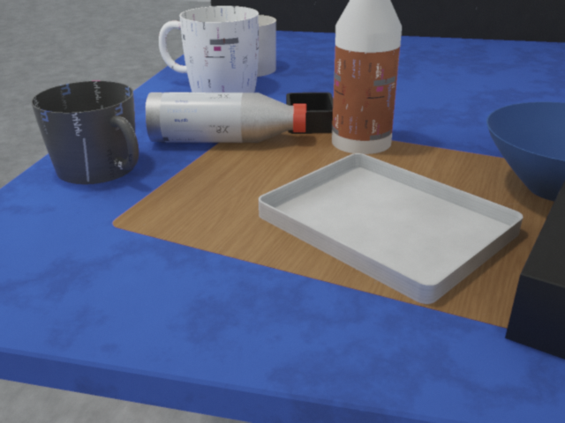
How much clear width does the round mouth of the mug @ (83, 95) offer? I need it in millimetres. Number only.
91
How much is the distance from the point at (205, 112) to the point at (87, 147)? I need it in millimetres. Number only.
129
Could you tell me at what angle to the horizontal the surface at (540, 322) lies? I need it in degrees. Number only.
90
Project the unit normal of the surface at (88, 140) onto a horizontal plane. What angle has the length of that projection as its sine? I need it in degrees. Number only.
84
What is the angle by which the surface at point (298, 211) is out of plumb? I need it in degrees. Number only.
90
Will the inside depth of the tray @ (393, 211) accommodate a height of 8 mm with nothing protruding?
Yes.
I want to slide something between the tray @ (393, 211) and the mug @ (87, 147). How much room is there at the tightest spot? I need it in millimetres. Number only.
124
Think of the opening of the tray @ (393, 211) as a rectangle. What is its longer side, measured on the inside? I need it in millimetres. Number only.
172
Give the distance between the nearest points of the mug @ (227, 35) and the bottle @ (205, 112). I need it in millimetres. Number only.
102
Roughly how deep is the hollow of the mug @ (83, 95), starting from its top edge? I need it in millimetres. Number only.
70
